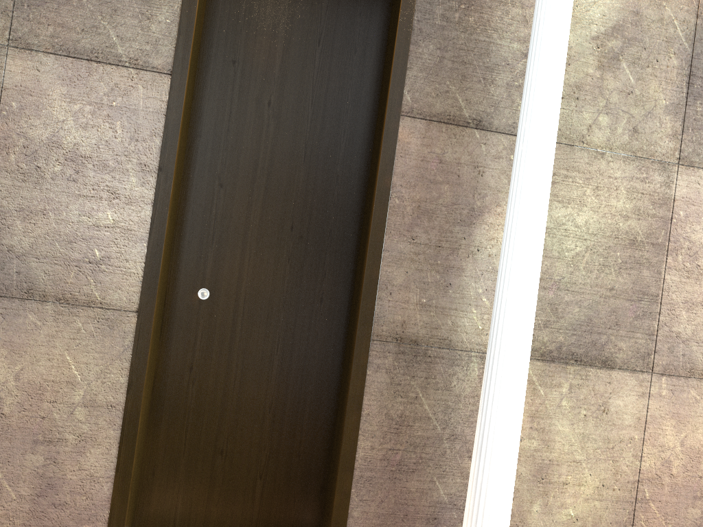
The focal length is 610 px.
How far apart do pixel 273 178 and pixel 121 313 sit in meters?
0.91

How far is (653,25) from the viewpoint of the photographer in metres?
2.88

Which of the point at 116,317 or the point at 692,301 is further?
the point at 692,301

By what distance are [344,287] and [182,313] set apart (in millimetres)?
758

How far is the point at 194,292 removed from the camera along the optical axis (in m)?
2.80

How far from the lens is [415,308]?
2.71 m

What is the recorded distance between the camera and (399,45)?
8.82ft

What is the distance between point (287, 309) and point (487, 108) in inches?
51.3

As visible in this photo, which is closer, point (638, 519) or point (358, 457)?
point (358, 457)

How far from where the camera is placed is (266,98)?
9.32ft

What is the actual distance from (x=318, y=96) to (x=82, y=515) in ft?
6.87

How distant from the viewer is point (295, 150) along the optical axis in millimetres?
2863

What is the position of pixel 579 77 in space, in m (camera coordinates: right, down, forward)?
(1.06, -0.86, 2.83)

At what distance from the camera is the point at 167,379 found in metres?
2.78

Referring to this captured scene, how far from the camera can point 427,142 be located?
272 centimetres

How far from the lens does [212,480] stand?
281cm

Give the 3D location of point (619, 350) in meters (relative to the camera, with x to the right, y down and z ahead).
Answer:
(1.26, 0.41, 2.86)

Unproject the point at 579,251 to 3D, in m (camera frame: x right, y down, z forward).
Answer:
(1.06, -0.06, 2.83)

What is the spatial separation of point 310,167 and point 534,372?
4.63ft

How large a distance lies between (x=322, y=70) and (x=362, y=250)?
34.6 inches
